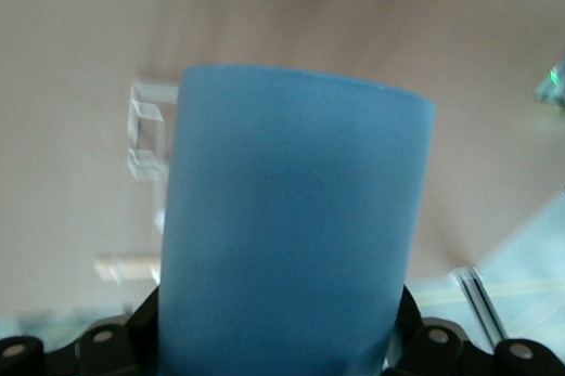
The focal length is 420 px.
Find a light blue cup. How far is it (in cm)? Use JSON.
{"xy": [292, 220], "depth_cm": 9.4}
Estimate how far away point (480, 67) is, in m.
0.506
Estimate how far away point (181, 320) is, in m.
0.105
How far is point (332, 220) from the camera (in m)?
0.096
